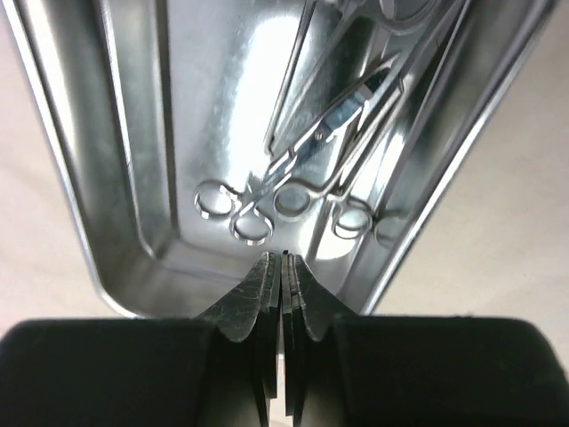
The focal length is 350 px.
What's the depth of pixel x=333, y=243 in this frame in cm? That's 21.3 centimetres.
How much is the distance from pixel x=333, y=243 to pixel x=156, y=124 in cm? 12.1 centimetres or so.
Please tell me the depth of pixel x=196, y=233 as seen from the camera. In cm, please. I'd estimate 22.8 centimetres.
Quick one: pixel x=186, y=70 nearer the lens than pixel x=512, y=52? nope
